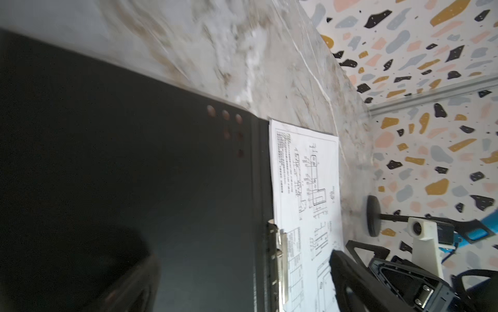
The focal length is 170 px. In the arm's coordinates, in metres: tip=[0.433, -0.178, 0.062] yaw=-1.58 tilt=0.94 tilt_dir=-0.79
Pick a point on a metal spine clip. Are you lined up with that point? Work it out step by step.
Metal spine clip: at (278, 259)
Where the gripper would land if it went straight down: (198, 245)
Offset right in the image ≈ 0.099 m
Offset up in the image ≈ -0.034 m
Image right, in the arm's axes = (cos(yaw), sin(yaw)) = (cos(-1.58), sin(-1.58)) = (-0.009, -1.000)
Image up, in the arm's axes = (-sin(yaw), cos(yaw)) = (1.000, -0.009)
Move = offset right * image right + offset up * image up = 0.099 * (-0.009, -1.000) + (-0.034) * (1.000, -0.009) = (-0.035, -0.099) m
Target = tip + move = (0.433, -0.178) + (-0.035, -0.099) = (0.398, -0.277) m
Distance to move = sqrt((-0.035)^2 + (-0.099)^2) = 0.105 m
Lined up (within 0.02 m)? 0.105 >= 0.02, so no
